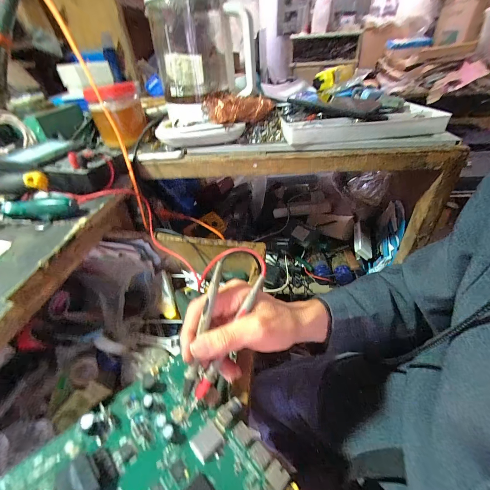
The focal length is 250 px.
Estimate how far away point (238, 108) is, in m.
0.44
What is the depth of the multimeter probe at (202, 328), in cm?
23.7
